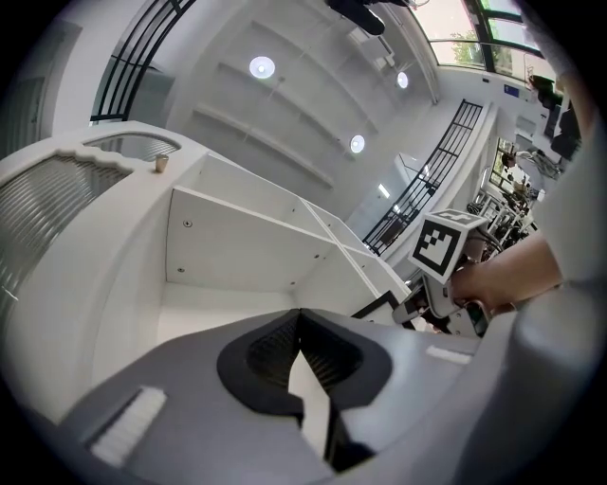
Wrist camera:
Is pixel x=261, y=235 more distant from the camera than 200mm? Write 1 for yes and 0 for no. 1
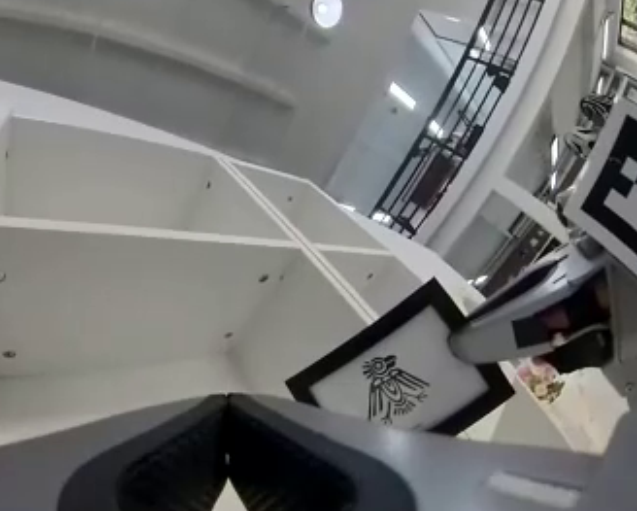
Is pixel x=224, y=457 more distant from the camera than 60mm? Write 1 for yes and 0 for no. 1
